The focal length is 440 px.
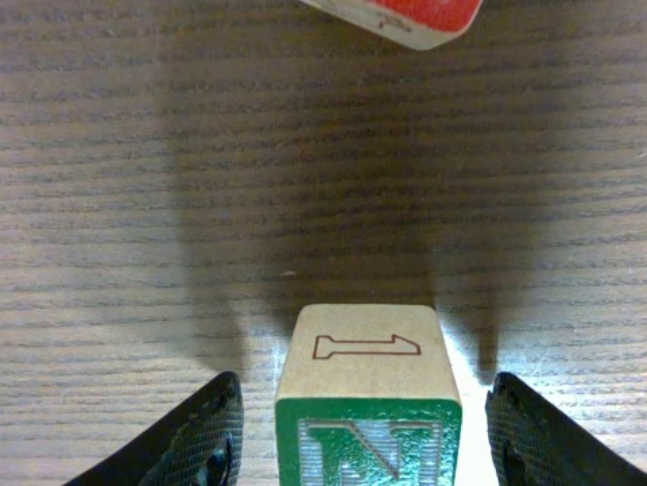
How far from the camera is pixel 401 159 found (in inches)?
3.28

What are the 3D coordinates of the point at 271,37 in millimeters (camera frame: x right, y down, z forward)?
(-9, -36, 78)

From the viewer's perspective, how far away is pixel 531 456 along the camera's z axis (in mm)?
61

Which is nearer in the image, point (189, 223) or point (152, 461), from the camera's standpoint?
point (152, 461)

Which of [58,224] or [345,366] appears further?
[58,224]

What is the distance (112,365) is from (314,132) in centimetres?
7.3

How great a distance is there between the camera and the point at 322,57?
0.258 feet

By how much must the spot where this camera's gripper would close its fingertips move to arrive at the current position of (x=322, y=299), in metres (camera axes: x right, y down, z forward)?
(-0.008, -0.022, 0.000)

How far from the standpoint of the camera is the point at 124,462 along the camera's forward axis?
0.065 metres

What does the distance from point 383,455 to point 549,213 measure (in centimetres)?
5.5

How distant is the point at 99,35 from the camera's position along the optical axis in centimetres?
8.2

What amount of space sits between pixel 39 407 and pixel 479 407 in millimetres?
107

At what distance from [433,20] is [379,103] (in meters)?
0.033

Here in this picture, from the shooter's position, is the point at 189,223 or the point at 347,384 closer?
the point at 347,384

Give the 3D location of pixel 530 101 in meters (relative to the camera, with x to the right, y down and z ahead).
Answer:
(0.038, -0.026, 0.077)

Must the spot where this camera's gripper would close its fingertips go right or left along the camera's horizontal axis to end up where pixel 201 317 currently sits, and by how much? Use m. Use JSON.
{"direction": "left", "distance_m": 0.034}

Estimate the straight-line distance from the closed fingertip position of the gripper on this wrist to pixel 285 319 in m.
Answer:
0.023

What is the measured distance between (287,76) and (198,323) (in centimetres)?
5.6

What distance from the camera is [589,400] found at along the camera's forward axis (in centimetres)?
9.7

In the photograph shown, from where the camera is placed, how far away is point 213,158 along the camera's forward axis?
3.43 inches

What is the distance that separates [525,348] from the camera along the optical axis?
9.5 centimetres

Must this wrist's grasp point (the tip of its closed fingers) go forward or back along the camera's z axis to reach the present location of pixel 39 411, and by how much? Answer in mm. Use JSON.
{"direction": "forward", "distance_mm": 19}

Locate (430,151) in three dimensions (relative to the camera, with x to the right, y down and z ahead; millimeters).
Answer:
(21, -17, 82)

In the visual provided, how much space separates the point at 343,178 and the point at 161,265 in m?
0.043

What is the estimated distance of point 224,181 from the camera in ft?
0.291
